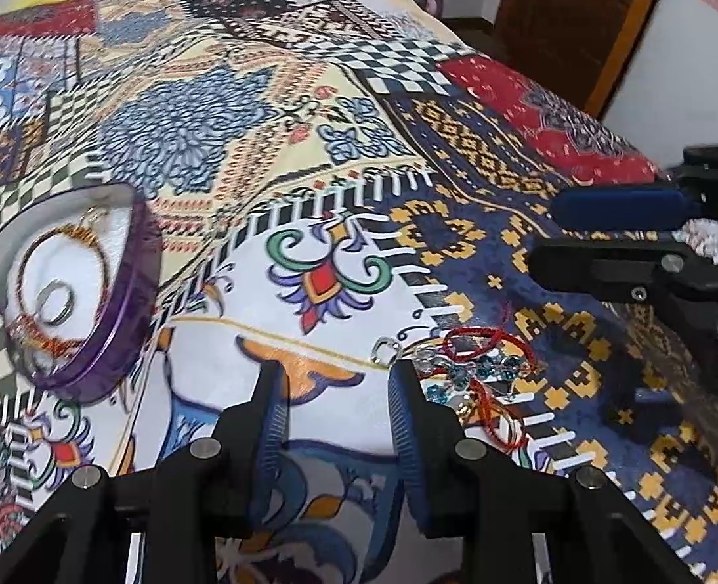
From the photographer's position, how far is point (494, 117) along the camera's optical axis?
0.833 feet

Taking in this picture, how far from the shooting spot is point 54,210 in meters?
0.16

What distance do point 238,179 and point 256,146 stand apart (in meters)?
0.02

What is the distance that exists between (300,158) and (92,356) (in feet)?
0.41

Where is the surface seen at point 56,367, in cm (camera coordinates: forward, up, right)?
(12.3, -3.1, -11.7)

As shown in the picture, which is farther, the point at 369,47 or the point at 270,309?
the point at 369,47

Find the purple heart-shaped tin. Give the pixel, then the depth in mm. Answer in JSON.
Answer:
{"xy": [75, 288], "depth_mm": 147}

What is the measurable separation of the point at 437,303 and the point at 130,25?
593 millimetres

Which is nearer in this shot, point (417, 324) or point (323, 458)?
point (323, 458)

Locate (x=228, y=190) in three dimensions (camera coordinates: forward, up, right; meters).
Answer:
(0.190, 0.051, -0.065)

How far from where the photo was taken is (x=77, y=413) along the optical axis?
0.14 metres

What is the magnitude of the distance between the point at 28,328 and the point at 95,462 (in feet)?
0.21

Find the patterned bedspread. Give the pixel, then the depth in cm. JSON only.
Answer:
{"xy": [221, 125], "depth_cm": 21.7}

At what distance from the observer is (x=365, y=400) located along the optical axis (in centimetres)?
12.5

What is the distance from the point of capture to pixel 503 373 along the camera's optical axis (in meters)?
0.13

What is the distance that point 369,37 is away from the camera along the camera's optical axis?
440mm

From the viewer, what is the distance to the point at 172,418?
12.5cm

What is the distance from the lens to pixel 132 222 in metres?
0.15
